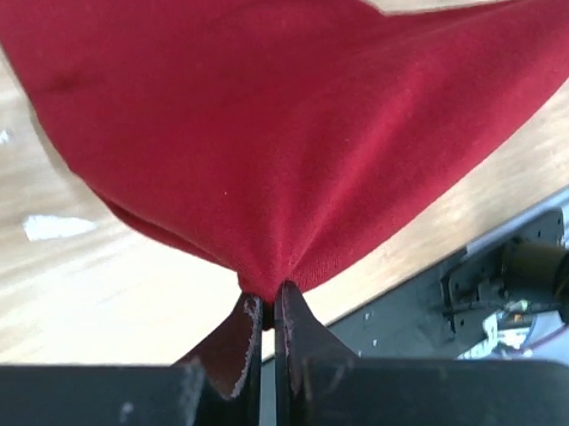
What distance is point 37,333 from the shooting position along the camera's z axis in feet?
0.851

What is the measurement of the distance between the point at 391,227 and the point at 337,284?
214mm

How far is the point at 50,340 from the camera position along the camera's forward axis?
26.3 cm

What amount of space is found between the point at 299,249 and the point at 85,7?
0.195 m

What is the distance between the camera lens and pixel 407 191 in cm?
16.5

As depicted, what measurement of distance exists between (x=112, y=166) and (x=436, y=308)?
0.332 metres

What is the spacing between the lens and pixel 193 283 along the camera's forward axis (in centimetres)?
30.7

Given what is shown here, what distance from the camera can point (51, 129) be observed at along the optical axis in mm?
248

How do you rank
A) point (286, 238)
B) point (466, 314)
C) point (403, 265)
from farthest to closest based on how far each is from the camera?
1. point (466, 314)
2. point (403, 265)
3. point (286, 238)

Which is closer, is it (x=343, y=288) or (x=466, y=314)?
(x=343, y=288)

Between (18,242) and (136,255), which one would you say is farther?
(136,255)

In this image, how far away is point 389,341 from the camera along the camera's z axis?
410mm

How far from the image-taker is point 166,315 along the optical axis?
11.79 inches

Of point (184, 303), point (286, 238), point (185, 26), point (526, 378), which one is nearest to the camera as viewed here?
point (526, 378)

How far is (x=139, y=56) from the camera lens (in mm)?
267

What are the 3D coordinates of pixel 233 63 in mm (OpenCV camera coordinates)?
(-30, -88, 280)

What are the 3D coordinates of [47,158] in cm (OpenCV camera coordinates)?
(-12.9, -3.0, 25.5)

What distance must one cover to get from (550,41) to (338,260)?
4.81 inches

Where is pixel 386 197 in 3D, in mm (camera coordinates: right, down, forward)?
(35, -5, 161)

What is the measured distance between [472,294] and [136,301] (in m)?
0.326

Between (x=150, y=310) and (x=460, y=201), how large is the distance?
0.304 meters

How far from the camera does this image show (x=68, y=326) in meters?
0.268

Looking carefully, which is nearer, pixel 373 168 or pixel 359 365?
pixel 359 365
